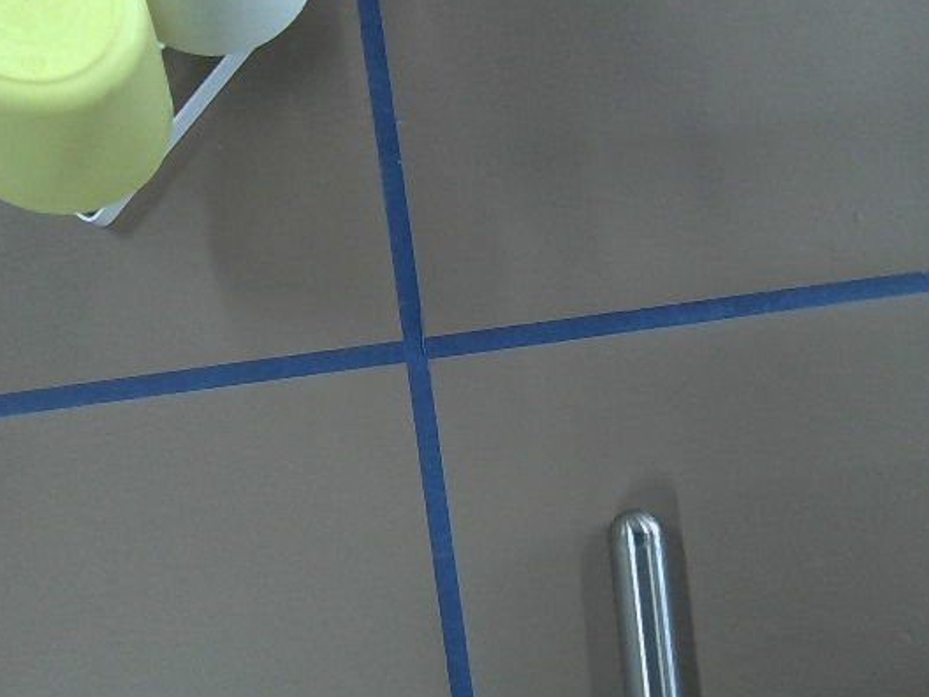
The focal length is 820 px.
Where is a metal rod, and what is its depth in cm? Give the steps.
Position in the image: (637, 539)
Edges: (624, 658), (676, 653)
Apparent span = sqrt((676 - 624)^2 + (658 - 653)^2) = 52 px
Real span ≈ 2.3 cm
Depth = focal length * real span / apparent span = 820 * 2.3 / 52 = 36.3 cm
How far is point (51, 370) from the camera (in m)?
0.359
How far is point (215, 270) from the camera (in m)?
0.360
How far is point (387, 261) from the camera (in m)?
0.363
